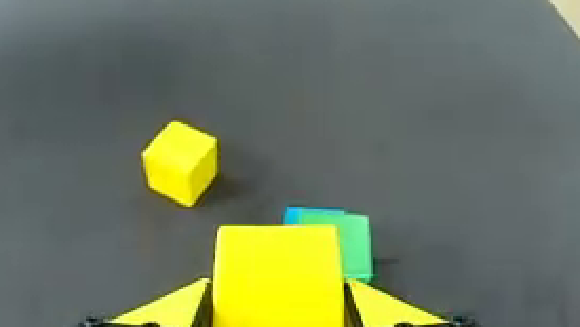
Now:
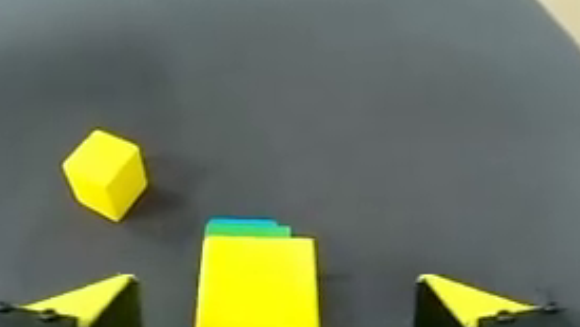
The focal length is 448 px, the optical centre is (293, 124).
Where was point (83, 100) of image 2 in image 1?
[143, 90]
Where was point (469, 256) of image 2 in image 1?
[504, 253]
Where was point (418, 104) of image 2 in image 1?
[455, 111]
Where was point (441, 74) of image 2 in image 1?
[475, 84]
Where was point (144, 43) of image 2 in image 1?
[201, 38]
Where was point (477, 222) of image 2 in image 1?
[505, 220]
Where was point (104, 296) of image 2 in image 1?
moved
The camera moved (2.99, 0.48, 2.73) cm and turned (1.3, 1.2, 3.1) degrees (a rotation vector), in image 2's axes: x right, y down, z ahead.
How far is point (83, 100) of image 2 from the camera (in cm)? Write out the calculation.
Same point in image 1: (143, 90)
Lens distortion: too large to triangulate
Estimated depth ≈ 28.1 cm
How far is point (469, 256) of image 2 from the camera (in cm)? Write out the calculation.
Same point in image 1: (504, 253)
Lens distortion: too large to triangulate
Estimated depth ≈ 21.5 cm
